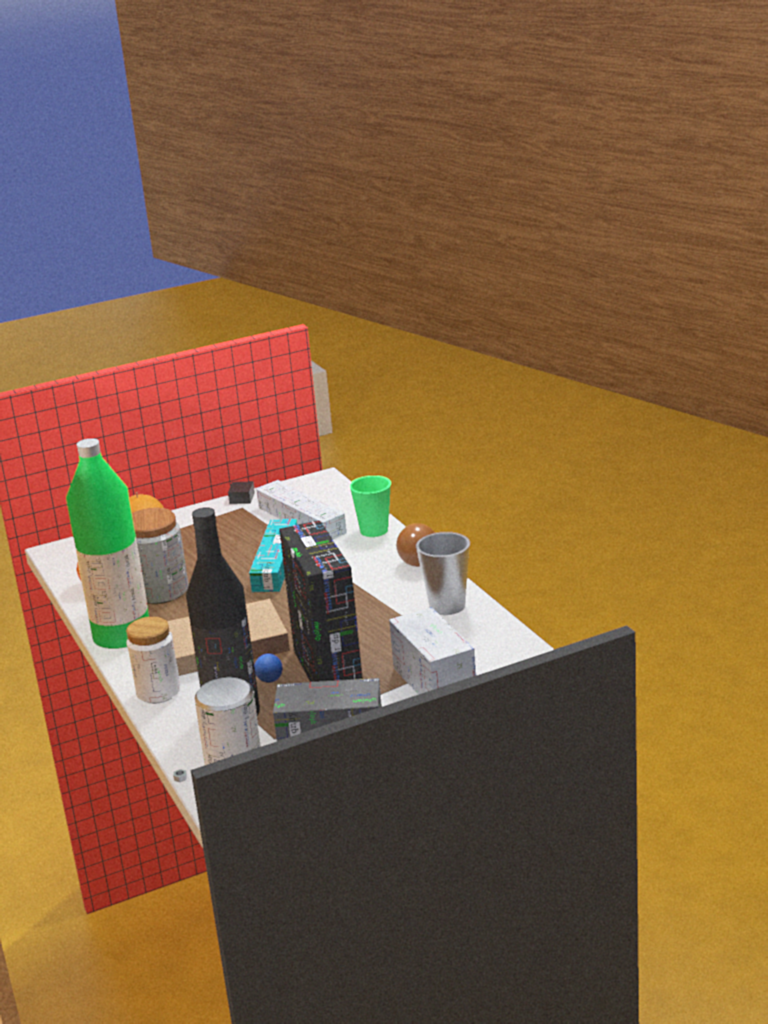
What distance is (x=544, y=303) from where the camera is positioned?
5.381 metres

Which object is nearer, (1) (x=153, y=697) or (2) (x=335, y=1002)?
(2) (x=335, y=1002)

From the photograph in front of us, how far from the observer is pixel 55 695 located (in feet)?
9.151

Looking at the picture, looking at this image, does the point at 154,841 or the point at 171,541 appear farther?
the point at 154,841

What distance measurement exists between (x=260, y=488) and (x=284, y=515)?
0.260 ft

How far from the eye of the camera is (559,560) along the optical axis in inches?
164.61

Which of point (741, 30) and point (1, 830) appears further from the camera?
point (741, 30)

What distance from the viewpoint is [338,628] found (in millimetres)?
2008

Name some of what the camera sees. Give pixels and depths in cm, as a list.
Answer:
- cup [444,571]: 220.5 cm

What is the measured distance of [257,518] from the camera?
2598 millimetres

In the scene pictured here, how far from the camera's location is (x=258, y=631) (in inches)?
85.98

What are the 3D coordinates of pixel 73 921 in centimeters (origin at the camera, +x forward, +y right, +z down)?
(298.1, -61.0, 80.5)

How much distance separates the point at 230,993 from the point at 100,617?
1.987ft

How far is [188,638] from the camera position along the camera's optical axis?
7.158 ft

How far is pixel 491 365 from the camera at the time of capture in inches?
220.73

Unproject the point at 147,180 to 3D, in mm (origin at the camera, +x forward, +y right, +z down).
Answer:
(7114, -1109, -1554)

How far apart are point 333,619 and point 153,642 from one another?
9.87 inches

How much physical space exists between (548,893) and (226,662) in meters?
0.534
